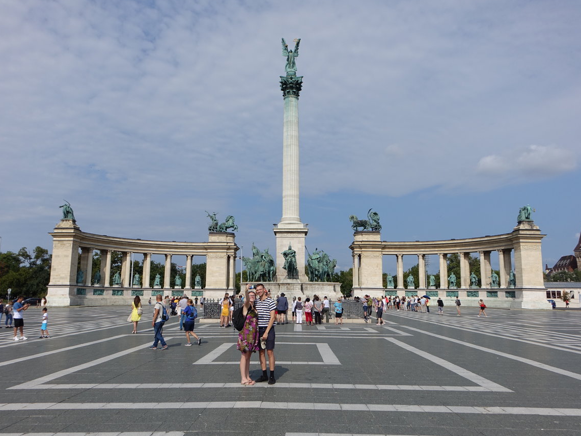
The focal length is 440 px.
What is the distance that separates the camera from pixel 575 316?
43.6 m

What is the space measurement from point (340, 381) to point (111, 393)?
4962 mm

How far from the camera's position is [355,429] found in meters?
6.67

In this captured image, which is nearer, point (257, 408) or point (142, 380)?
point (257, 408)

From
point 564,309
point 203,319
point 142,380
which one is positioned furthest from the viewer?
point 564,309

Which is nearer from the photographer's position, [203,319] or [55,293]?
[203,319]

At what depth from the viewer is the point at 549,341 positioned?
65.7 feet

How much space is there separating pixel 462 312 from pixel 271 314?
44.5 m

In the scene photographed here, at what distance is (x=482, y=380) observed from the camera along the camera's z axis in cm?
1055

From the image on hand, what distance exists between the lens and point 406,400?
852cm

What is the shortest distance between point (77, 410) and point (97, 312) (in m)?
40.4

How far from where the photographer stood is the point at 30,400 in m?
8.40

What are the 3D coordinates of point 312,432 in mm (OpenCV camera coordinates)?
(322, 3165, 6452)

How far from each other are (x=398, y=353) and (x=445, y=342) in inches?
190

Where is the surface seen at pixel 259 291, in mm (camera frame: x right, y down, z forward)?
(-731, 1730, 10259)

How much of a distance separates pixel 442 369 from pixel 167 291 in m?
64.8

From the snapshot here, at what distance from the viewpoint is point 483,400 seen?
8632mm

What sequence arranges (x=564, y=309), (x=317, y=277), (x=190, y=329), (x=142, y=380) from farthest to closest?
(x=564, y=309)
(x=317, y=277)
(x=190, y=329)
(x=142, y=380)

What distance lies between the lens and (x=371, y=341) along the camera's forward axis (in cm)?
1862

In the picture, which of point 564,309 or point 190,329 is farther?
point 564,309

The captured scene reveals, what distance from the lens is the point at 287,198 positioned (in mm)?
48686

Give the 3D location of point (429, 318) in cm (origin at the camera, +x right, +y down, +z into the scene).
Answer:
(1185, 858, 3758)

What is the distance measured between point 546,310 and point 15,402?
2423 inches
